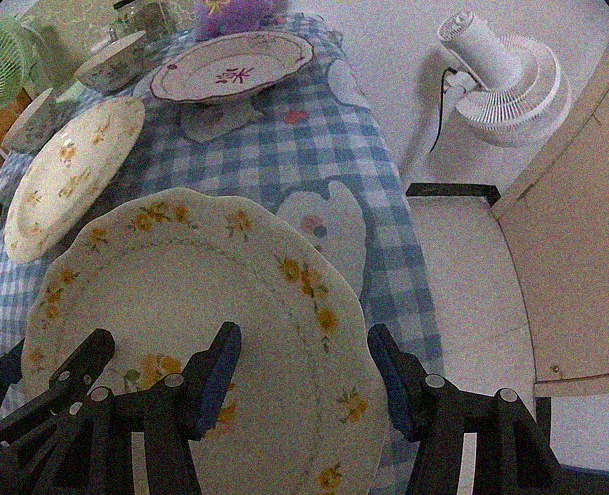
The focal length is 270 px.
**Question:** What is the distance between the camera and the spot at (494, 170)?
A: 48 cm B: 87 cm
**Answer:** B

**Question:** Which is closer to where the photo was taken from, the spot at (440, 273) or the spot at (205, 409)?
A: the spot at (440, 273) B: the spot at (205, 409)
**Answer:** B

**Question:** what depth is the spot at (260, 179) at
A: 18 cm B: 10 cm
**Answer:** A

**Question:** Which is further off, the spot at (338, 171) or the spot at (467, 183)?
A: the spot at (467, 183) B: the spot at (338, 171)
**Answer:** A

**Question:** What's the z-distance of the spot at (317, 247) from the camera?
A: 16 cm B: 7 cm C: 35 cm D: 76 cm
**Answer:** A

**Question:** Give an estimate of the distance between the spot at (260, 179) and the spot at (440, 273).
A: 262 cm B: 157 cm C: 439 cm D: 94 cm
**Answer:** D

